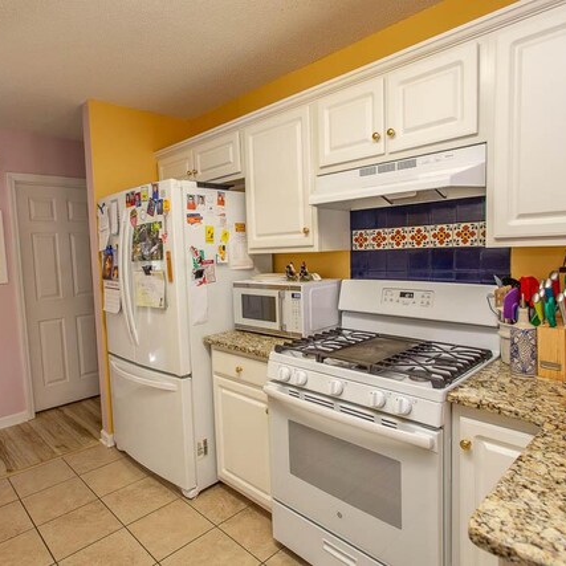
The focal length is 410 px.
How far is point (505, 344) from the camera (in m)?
1.512
